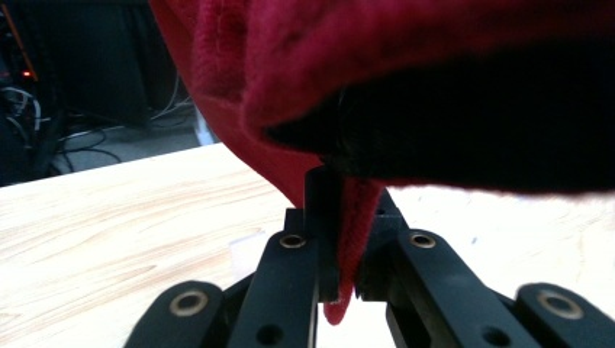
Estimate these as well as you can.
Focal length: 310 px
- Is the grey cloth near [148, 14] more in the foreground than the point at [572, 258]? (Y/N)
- This image doesn't seem to have a grey cloth in it.
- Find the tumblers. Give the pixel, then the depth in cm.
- No tumblers in view, so I can't say.
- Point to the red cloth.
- [348, 224]
